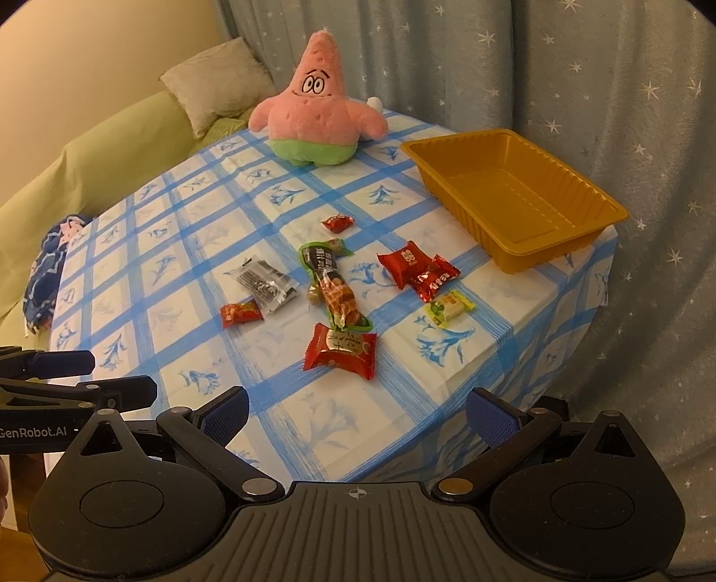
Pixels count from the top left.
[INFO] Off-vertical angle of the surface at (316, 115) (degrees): 30
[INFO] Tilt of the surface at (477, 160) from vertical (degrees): 16
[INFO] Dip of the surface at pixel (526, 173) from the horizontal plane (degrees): 73
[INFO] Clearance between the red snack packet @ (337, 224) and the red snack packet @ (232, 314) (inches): 5
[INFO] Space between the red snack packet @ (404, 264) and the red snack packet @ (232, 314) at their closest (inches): 6
